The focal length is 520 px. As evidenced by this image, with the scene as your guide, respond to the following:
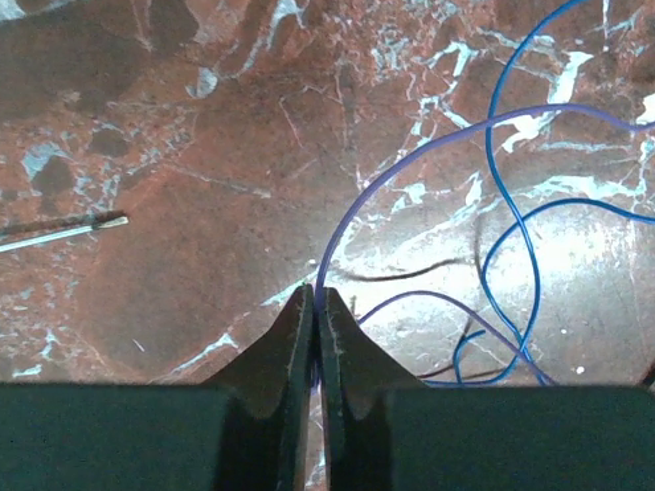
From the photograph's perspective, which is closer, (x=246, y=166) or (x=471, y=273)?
(x=246, y=166)

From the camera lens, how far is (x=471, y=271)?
8.52 inches

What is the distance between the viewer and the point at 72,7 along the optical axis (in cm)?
16.7

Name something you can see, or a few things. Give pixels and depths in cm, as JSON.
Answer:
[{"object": "yellow-tipped handle", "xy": [20, 242], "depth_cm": 19.6}]

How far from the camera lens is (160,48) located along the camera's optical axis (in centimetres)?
17.3

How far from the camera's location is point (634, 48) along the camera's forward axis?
17.9 centimetres

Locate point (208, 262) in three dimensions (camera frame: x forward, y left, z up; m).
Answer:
(0.210, 0.049, -0.007)

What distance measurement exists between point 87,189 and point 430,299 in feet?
0.475

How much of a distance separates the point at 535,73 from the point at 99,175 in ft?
0.537

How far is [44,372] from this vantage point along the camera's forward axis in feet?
0.763

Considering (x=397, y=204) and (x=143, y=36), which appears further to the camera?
(x=397, y=204)

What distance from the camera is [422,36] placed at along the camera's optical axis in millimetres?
175

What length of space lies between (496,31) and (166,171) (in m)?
0.128

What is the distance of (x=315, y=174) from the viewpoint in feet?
0.641

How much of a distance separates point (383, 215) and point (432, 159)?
0.028 metres

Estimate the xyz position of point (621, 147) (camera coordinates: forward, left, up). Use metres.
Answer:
(0.195, -0.111, 0.037)

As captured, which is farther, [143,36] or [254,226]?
[254,226]

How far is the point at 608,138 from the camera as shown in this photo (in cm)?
19.3
